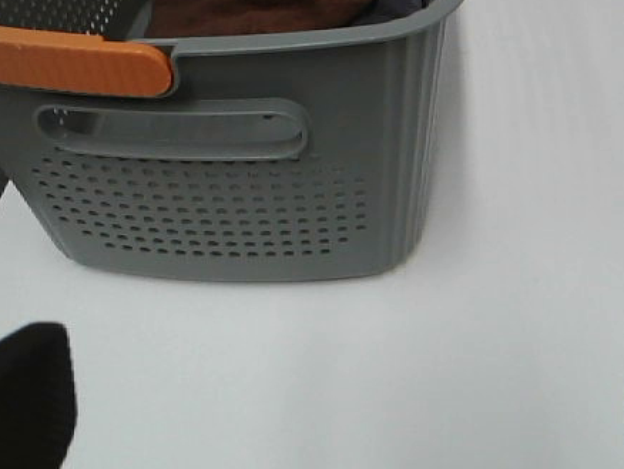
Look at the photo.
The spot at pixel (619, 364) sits 373 mm from the camera.
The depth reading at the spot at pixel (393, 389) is 377 mm.
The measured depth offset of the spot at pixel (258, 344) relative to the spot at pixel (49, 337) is 284 mm.
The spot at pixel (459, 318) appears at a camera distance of 398 mm.
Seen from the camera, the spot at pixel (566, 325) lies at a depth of 389 mm.
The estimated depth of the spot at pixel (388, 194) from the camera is 343 mm.
